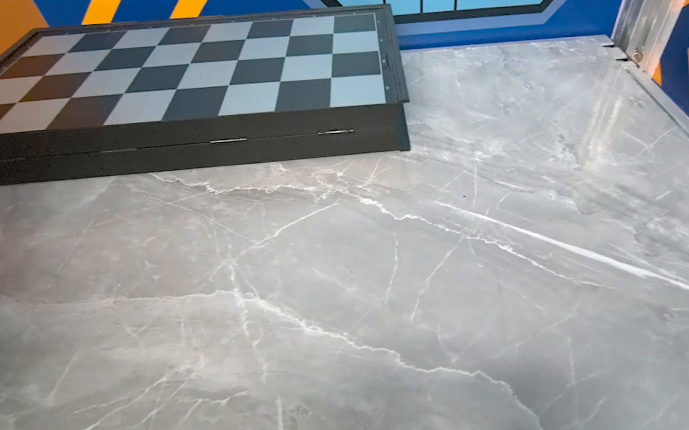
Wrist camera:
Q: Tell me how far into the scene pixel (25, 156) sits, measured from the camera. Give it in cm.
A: Roughly 29.8 centimeters.
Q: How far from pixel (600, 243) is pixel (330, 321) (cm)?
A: They're about 15.8 centimeters apart.
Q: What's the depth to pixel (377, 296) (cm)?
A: The camera is 20.9 centimeters from pixel (377, 296).
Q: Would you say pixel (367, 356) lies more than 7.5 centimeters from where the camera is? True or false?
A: True
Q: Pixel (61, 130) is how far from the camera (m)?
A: About 0.283 meters.
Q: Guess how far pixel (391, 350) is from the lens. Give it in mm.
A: About 187 millimeters.
